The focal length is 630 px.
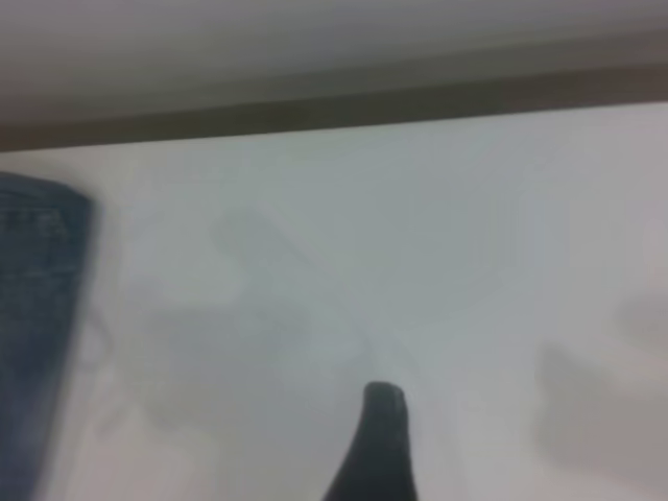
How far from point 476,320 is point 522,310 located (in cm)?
2.8

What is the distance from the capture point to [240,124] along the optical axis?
22.49 inches

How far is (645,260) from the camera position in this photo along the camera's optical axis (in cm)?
37.2

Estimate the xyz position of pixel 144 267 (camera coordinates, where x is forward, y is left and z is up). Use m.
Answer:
(0.478, 0.138, -0.009)

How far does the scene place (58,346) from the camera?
18.33 inches

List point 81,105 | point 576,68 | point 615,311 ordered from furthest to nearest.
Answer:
point 81,105, point 576,68, point 615,311

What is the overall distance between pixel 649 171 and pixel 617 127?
3.3 centimetres

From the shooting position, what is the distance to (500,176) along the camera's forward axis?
40.8cm

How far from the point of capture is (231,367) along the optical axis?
0.439 metres

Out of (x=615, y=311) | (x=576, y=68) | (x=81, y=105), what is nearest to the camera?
(x=615, y=311)

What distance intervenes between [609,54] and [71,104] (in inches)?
18.00

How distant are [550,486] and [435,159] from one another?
0.212 m

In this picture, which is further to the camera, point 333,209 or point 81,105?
point 81,105

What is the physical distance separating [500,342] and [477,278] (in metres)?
0.042

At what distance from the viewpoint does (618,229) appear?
380 mm

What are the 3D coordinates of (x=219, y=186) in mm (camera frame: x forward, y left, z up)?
(472, 82, 52)

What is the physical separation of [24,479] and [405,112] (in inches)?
15.68

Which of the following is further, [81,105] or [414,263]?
[81,105]

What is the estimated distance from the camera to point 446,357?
0.396m

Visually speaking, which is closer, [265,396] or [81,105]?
[265,396]

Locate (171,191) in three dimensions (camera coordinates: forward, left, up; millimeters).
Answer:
(485, 120, 49)

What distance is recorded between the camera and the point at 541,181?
1.310ft

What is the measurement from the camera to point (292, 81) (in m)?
0.530
